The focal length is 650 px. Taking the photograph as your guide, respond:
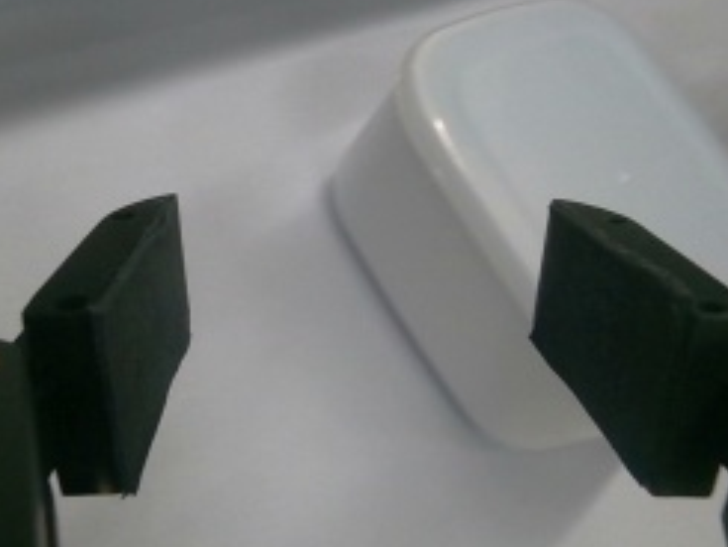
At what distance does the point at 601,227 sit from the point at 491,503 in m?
0.13

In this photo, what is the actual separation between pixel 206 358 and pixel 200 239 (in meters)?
0.04

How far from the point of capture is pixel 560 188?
17.5cm

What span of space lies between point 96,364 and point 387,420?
5.26 inches

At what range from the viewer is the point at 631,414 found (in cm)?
8.8

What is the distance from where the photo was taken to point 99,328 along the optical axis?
2.71 inches

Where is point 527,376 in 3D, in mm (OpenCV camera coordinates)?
(43, 27, 176)

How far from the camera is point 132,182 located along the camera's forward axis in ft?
0.61

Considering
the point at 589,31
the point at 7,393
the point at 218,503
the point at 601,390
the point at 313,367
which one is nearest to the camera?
the point at 7,393

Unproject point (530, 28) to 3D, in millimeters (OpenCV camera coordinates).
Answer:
(50, -75, 198)

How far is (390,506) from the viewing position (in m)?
0.18

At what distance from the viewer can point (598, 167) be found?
18.7cm

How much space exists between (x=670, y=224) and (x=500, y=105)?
62mm

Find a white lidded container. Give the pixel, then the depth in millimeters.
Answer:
(583, 159), 185 millimeters

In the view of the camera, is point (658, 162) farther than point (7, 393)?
Yes

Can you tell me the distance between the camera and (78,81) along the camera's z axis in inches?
7.51

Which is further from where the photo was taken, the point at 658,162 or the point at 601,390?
the point at 658,162

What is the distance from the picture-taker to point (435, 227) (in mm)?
176
